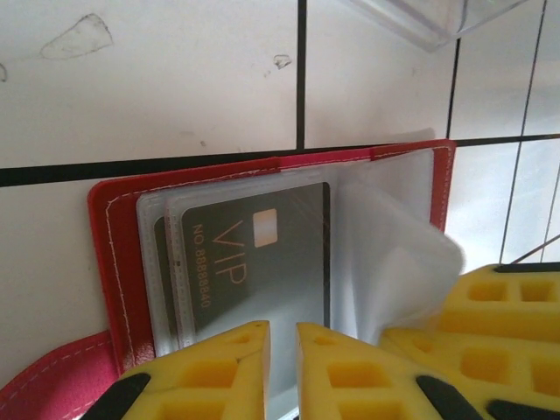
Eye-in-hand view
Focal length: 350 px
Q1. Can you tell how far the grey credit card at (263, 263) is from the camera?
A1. The grey credit card at (263, 263) sits about 10.9 centimetres away.

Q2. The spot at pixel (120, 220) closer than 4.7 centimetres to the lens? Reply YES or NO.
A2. NO

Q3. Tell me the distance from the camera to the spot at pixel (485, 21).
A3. Its depth is about 17.7 centimetres.

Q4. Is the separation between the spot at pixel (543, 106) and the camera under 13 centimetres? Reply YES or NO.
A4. NO

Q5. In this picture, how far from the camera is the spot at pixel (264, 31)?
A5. Close to 10.4 centimetres.

